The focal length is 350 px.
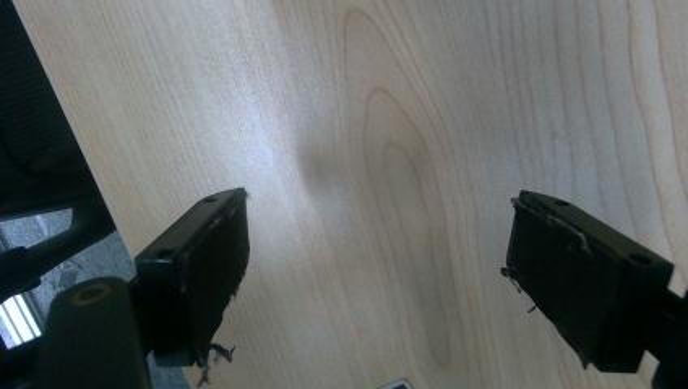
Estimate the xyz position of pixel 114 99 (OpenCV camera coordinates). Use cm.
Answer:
(-9.4, -3.9, 14.4)

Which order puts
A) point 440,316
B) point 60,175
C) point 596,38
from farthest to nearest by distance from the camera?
point 60,175 → point 440,316 → point 596,38

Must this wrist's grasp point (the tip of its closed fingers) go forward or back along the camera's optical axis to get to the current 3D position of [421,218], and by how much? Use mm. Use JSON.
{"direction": "forward", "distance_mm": 34}

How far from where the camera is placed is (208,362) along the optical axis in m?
0.169

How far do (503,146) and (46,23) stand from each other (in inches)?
7.35

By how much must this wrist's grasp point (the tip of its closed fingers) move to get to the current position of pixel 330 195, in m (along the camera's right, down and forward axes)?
(-0.014, -0.006, 0.035)

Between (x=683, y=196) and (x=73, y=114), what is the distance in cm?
24.8

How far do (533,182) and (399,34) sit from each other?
0.255 feet

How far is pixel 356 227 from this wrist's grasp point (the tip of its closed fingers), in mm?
38

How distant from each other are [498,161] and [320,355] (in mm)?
117

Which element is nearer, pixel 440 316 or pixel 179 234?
pixel 179 234

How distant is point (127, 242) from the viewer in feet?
0.518

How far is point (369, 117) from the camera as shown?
0.139 meters

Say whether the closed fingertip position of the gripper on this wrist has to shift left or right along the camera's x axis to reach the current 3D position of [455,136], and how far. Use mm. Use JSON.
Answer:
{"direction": "right", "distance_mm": 35}

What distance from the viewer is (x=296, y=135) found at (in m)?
0.142

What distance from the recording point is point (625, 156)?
0.443 ft

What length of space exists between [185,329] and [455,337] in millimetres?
128

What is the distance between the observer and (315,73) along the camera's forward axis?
13.7cm

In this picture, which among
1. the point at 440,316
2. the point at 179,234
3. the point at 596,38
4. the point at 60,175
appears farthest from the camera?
the point at 60,175

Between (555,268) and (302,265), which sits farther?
(302,265)

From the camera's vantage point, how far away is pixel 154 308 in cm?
6.5

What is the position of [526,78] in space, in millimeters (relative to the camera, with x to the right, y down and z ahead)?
(69, -43, 131)

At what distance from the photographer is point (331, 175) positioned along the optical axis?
0.477 ft

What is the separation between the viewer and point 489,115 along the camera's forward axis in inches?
5.34

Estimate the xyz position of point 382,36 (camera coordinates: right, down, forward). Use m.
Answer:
(0.015, -0.059, 0.132)

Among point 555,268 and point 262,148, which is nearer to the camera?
point 555,268

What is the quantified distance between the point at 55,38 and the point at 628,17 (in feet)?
0.709
